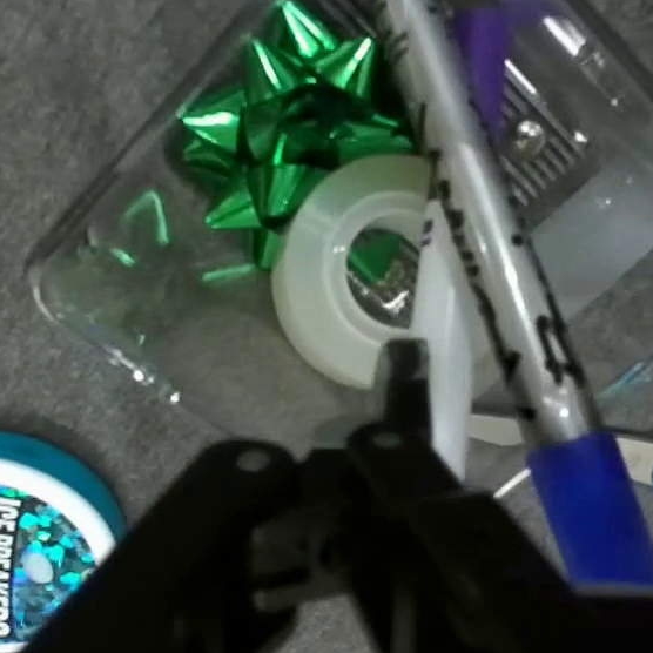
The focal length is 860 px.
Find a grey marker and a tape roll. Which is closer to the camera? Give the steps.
Grey marker: at (542, 371), depth ≈ 16.3 cm
Tape roll: at (369, 195), depth ≈ 19.4 cm
Compare the depths: 16.3 < 19.4
Answer: grey marker
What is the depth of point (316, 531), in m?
0.115
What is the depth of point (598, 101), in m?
0.221
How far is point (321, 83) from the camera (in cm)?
19.2
